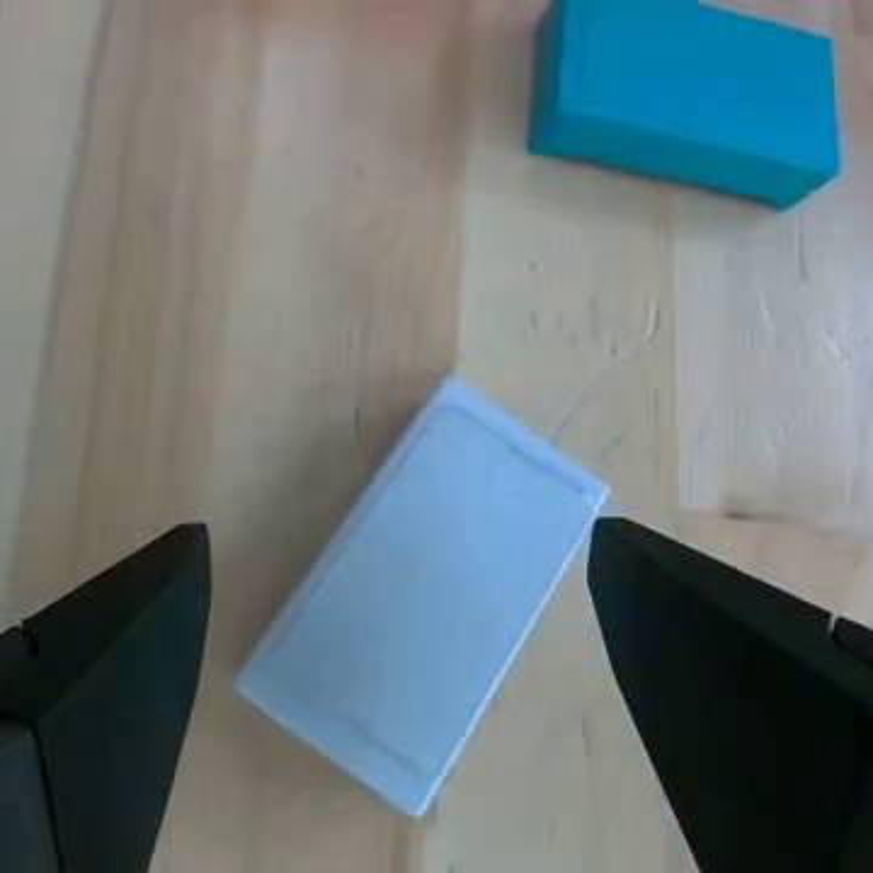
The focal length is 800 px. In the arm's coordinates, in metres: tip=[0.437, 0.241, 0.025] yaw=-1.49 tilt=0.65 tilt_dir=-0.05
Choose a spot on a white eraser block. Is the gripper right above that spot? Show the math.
White eraser block: at (389, 646)
Going straight down, the gripper lands at: (403, 579)
Gap right in the image ≈ -0.003 m
Gap up in the image ≈ -0.010 m
Image right, in the arm's axes = (cos(yaw), sin(yaw)) = (cos(-1.49), sin(-1.49)) = (0.081, -0.997)
Image up, in the arm's axes = (-sin(yaw), cos(yaw)) = (0.997, 0.081)
Move = gap right * image right + gap up * image up = -0.003 * (0.081, -0.997) + (-0.010) * (0.997, 0.081) = (-0.010, 0.002) m
Goal = tip + move = (0.437, 0.241) + (-0.010, 0.002) = (0.427, 0.243) m
Length of the move = sqrt((-0.010)^2 + 0.002^2) = 0.010 m
Lined up (within 0.02 m)? 0.010 < 0.02, so yes
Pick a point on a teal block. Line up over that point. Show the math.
Teal block: at (680, 86)
Going straight down, the gripper lands at: (403, 579)
Gap right in the image ≈ 0.057 m
Gap up in the image ≈ 0.099 m
Image right, in the arm's axes = (cos(yaw), sin(yaw)) = (cos(-1.49), sin(-1.49)) = (0.081, -0.997)
Image up, in the arm's axes = (-sin(yaw), cos(yaw)) = (0.997, 0.081)
Move = gap right * image right + gap up * image up = 0.057 * (0.081, -0.997) + 0.099 * (0.997, 0.081) = (0.103, -0.049) m
Goal = tip + move = (0.437, 0.241) + (0.103, -0.049) = (0.540, 0.192) m
Length of the move = sqrt(0.103^2 + (-0.049)^2) = 0.114 m
Lined up already (within 0.02 m)? 0.114 >= 0.02, so no
